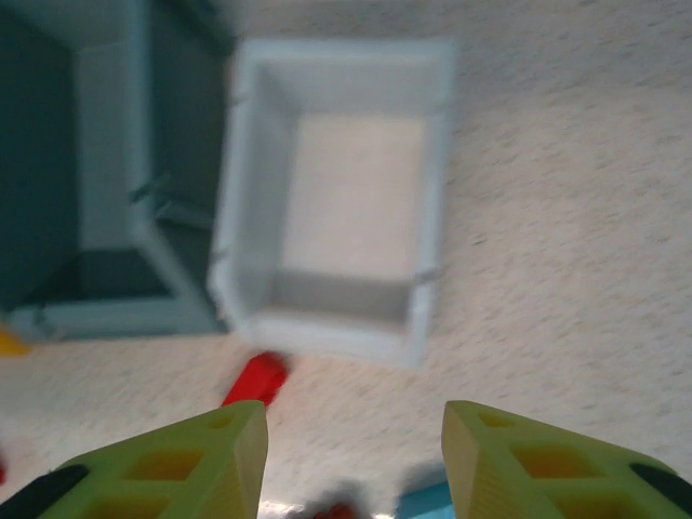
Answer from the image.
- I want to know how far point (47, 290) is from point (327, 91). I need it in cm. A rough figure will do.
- approximately 24 centimeters
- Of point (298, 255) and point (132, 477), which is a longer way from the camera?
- point (298, 255)
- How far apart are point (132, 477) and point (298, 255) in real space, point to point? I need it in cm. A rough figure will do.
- approximately 24 centimeters
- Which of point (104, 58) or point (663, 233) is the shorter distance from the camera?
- point (663, 233)
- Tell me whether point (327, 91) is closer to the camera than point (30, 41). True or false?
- true
